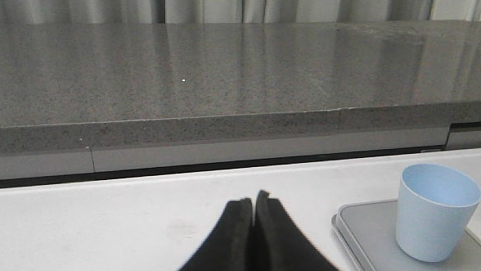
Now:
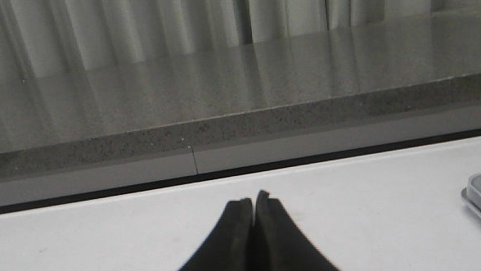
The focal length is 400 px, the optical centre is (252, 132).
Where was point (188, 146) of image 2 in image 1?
[86, 147]
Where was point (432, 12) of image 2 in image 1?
[337, 23]
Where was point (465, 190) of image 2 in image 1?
[335, 217]
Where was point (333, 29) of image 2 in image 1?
[247, 23]
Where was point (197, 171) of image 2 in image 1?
[94, 169]
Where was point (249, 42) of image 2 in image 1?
[162, 22]
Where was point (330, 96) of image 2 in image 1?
[234, 112]
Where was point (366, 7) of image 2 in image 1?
[280, 7]
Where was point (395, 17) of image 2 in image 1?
[305, 20]
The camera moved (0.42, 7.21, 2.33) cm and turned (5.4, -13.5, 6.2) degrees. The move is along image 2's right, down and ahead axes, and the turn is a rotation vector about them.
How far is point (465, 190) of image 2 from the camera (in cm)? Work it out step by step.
Match in image 1: (335, 217)
Lens distortion: small
Without the rotation = (335, 217) rotated by (-5.4, 13.5, -6.2) degrees = (456, 251)
Disparity in y = 251 - 190 = 61 px
Pixels from centre = 251 - 132 = 119 px
Depth = (focal length * move down - pixels from centre * move ahead) / disparity = (400 * 7.21 - 119 * 2.33) / 61 = (2884 - 277.27) / 61 = 2606.73 / 61 = 42.7 cm
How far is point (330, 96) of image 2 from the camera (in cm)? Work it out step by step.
Match in image 1: (234, 112)
Lens distortion: small
Without the rotation = (234, 112) rotated by (-5.4, 13.5, -6.2) degrees = (329, 147)
Disparity in y = 147 - 96 = 51 px
Pixels from centre = 147 - 132 = 15 px
Depth = (focal length * move down - pixels from centre * move ahead) / disparity = (400 * 7.21 - 15 * 2.33) / 51 = (2884 - 34.95) / 51 = 2849.05 / 51 = 55.9 cm
